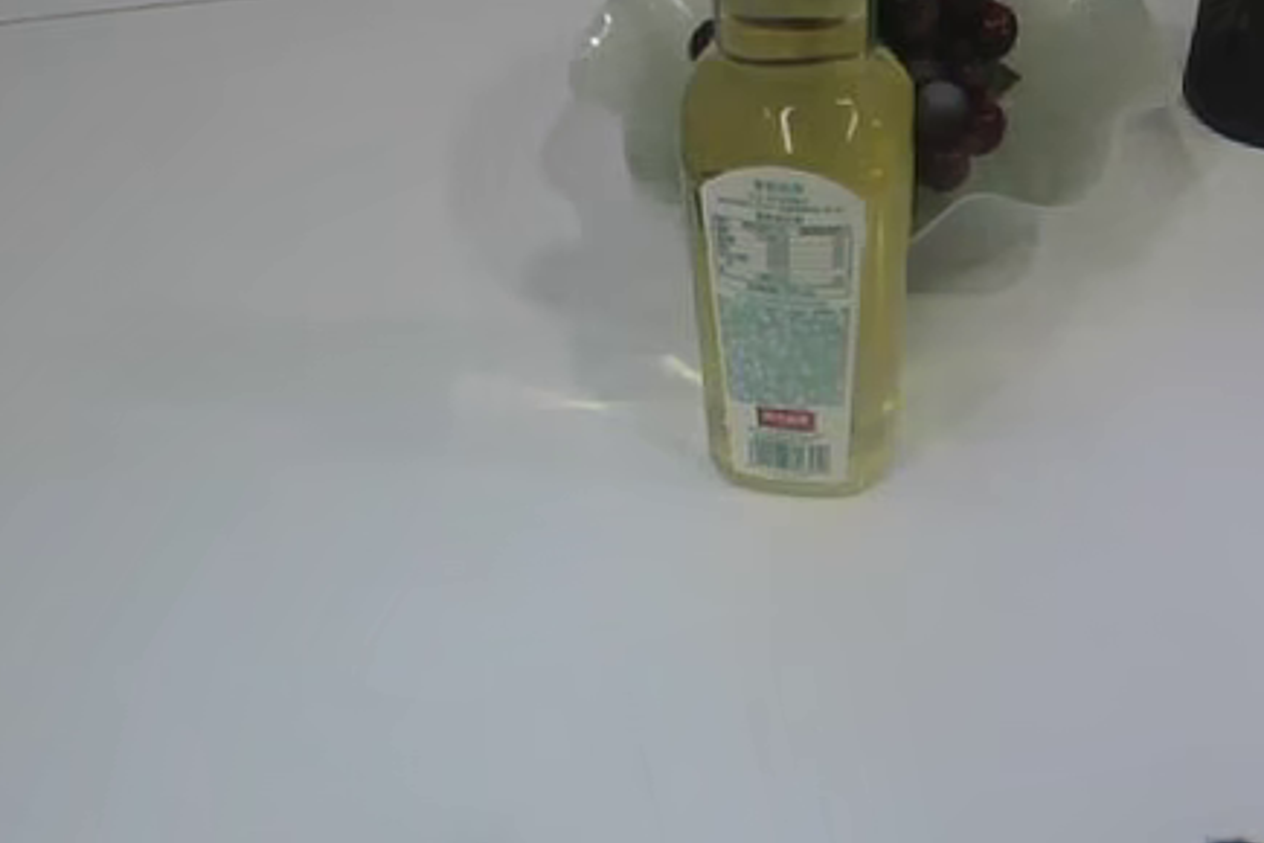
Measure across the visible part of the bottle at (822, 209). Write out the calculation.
Physical size: about 6.2 cm
Endpoints: (687, 209), (913, 209)
Size in the image = 913 - 687 = 226 px
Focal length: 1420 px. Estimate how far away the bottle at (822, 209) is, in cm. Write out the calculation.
Depth = focal length * physical size / size in the image = 1420 * 6.2 / 226 = 39.0 cm
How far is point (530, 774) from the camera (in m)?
0.40
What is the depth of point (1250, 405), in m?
0.49
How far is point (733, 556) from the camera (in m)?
0.45
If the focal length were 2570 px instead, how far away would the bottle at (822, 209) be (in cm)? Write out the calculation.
Depth = focal length * physical size / size in the image = 2570 * 6.2 / 226 = 70.5 cm
